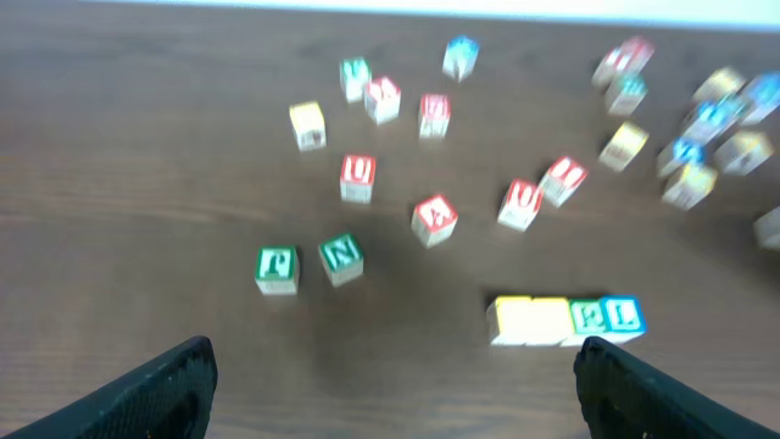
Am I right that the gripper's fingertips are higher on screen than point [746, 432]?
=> yes
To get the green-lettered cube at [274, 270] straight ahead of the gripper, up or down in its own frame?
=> down
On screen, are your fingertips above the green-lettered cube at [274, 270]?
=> no
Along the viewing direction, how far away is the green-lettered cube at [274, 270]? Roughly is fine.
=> 317 mm
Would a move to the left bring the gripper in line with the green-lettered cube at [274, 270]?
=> yes
